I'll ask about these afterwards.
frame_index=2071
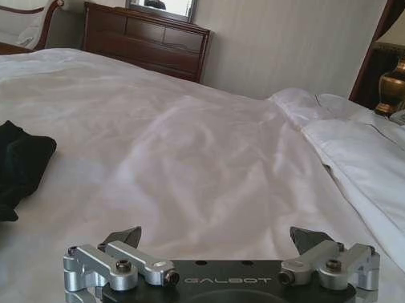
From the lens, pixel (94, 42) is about 294 centimeters away.
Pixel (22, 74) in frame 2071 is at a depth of 85 centimeters.
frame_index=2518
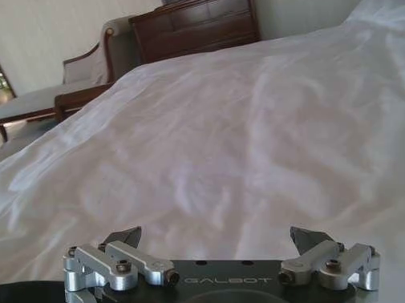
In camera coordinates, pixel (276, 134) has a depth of 52 centimeters.
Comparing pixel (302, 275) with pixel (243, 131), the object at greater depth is pixel (243, 131).
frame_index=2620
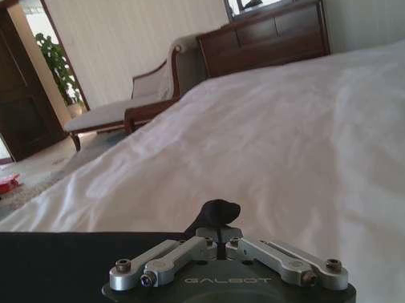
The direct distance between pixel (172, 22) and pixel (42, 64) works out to 256 centimeters.
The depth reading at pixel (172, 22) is 358 centimeters.
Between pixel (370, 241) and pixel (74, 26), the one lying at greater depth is pixel (74, 26).
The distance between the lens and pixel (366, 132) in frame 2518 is 45 centimeters.
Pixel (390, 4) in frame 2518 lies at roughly 107 centimeters from the camera.
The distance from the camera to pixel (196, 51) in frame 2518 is 295 centimeters.
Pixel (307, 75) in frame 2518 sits 72 centimeters from the camera.
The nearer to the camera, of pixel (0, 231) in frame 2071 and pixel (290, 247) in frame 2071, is pixel (0, 231) in frame 2071.
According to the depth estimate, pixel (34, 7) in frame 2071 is 336 centimeters from the camera.
